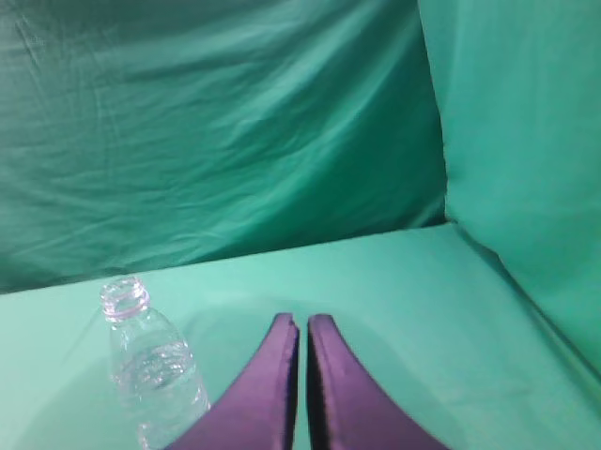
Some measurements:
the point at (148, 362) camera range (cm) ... 32.5
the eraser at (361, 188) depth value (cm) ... Not in view
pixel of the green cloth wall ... (526, 142)
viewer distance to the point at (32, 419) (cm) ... 48.0
